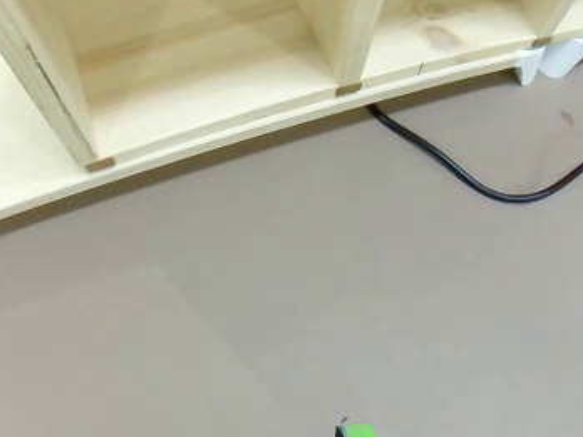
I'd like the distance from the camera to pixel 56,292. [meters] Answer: 0.450 meters
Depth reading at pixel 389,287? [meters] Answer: 0.467 meters
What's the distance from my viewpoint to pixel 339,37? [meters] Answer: 0.398 meters
